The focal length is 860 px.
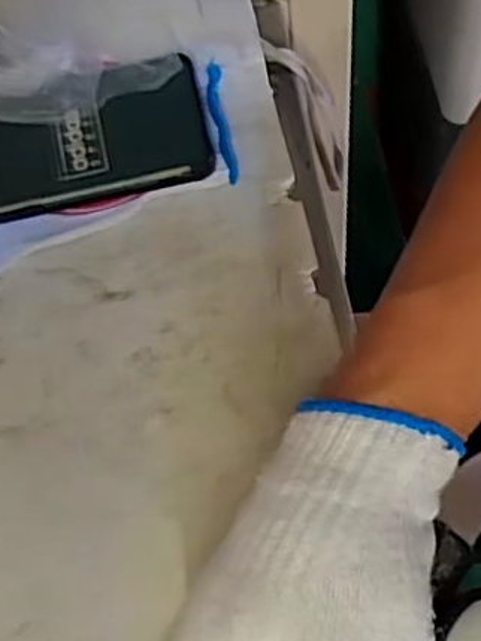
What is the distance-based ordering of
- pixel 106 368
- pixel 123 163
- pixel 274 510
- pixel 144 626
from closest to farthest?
pixel 274 510, pixel 144 626, pixel 106 368, pixel 123 163

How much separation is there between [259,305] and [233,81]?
145mm

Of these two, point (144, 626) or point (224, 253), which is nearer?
point (144, 626)

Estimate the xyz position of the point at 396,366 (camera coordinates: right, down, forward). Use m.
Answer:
(0.051, 0.015, 0.275)

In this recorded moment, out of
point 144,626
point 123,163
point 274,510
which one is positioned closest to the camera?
point 274,510

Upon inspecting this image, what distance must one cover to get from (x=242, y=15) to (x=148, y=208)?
0.124 metres

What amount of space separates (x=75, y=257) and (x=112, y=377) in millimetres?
71

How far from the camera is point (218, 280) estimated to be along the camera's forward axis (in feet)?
1.362

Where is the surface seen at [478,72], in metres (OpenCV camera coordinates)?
(0.223, -0.232, 0.787)

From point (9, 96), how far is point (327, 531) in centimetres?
28.5

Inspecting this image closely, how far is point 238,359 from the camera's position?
39.3 cm

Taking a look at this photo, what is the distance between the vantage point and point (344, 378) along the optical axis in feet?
0.918

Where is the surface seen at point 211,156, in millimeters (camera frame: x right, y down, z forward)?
(-15, -85, 442)

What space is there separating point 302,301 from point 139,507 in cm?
12.2

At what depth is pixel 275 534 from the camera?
257 millimetres

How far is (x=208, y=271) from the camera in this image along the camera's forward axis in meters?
0.418

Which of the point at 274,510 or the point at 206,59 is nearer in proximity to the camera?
the point at 274,510

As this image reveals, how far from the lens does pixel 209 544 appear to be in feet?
1.179

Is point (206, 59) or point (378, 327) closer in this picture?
point (378, 327)

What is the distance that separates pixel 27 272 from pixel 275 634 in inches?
9.66

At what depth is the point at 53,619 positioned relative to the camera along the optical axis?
1.156ft

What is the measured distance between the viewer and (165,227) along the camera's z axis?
0.434 metres

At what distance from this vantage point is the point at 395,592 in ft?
0.812
